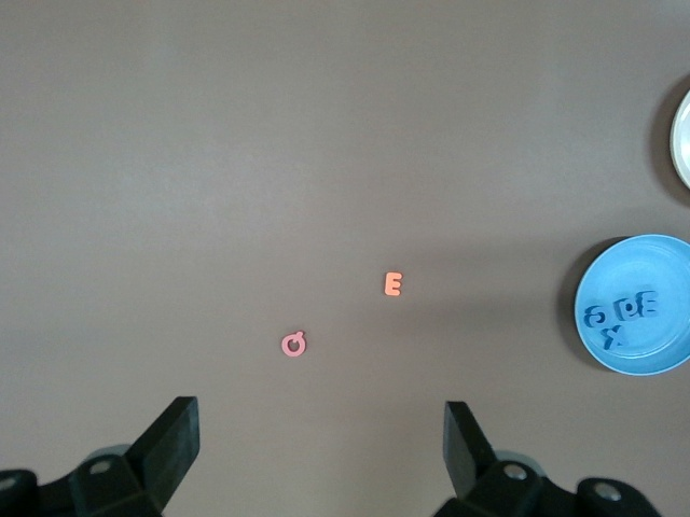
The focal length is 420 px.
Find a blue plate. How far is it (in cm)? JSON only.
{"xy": [633, 291], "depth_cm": 58.6}
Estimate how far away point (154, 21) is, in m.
0.547
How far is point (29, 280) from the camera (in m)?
0.583
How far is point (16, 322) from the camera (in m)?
0.589
